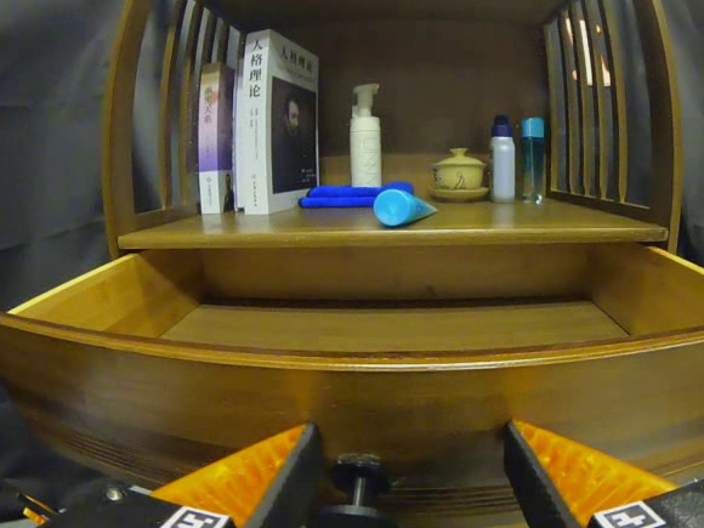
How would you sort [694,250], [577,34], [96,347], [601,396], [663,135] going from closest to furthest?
1. [601,396]
2. [96,347]
3. [663,135]
4. [577,34]
5. [694,250]

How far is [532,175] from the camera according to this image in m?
0.52

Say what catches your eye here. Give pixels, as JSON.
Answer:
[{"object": "dark round drawer knob", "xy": [356, 501]}]

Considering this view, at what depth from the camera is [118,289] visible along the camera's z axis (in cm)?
32.2

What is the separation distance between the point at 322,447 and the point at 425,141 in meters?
0.59

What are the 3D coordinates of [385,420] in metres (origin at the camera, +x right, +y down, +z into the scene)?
(0.011, 0.066, 0.136)

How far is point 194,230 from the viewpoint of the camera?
371 mm

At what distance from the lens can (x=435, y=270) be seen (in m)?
0.45

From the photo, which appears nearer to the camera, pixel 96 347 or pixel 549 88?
pixel 96 347

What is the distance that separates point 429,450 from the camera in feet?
0.45

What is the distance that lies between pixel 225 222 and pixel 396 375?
1.116 ft

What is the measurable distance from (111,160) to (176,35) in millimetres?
213

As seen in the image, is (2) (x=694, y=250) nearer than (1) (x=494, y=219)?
No

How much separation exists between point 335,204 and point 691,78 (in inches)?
46.12

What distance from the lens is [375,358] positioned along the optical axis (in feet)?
0.44

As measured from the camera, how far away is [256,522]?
7.8cm

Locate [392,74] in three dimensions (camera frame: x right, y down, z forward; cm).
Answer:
(5.9, -36.7, 60.0)

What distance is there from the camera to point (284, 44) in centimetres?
44.7
